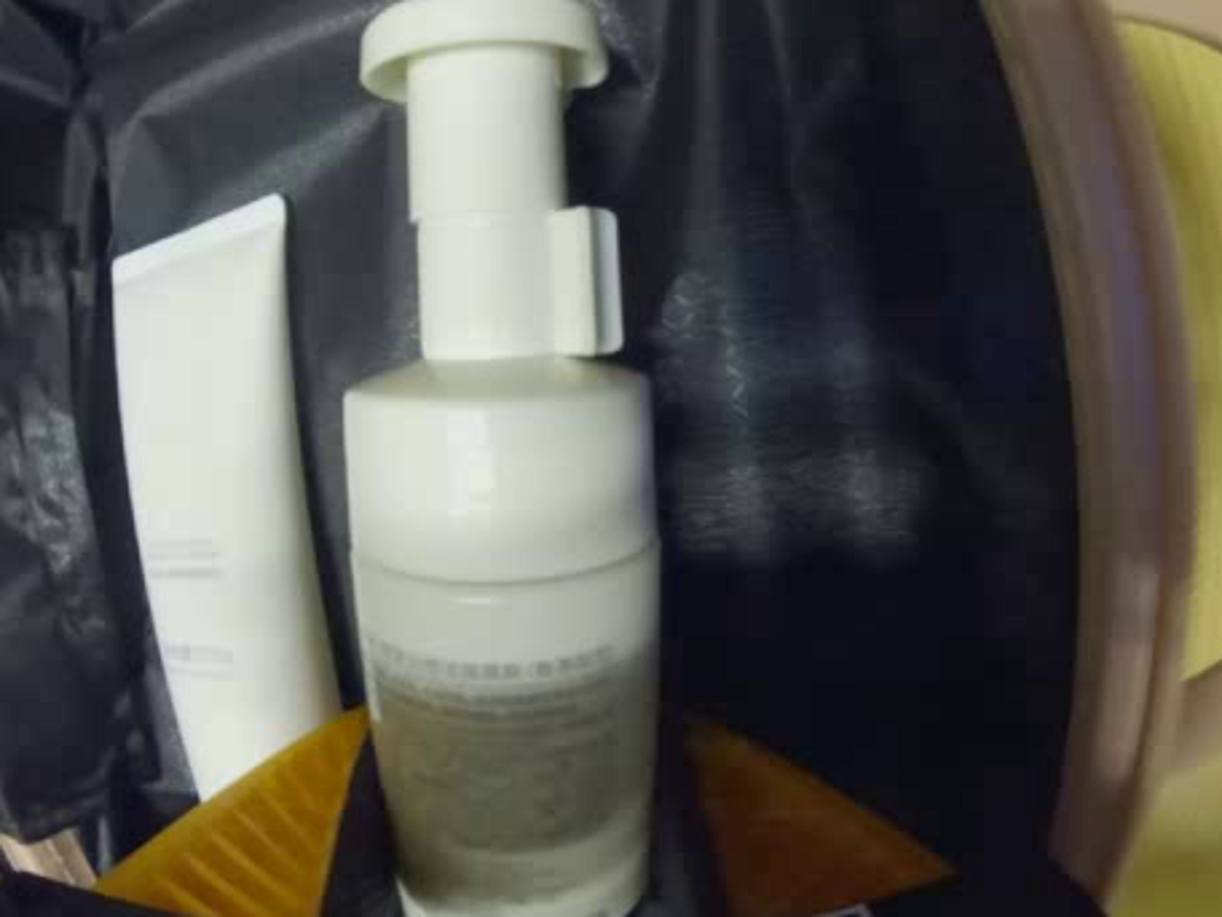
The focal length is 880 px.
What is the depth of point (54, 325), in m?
0.234
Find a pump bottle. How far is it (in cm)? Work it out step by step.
Position in the image: (502, 532)
Edge pixels: (347, 517), (655, 505)
Apparent size = √((655 - 347)² + (517 - 505)²) = 308 px
Actual size ≈ 3.9 cm
Distance = focal length · actual size / apparent size = 880 · 3.9 / 308 = 11.1 cm
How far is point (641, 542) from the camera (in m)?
0.112
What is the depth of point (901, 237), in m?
0.134
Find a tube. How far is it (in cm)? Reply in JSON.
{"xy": [218, 475], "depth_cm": 19.7}
